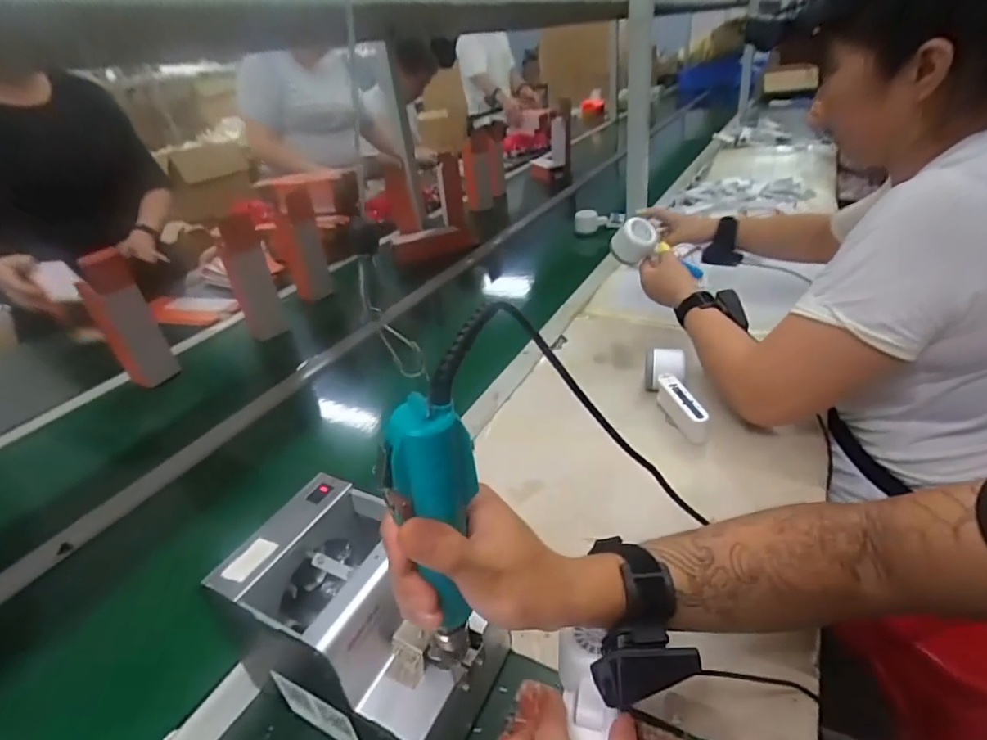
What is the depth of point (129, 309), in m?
0.886
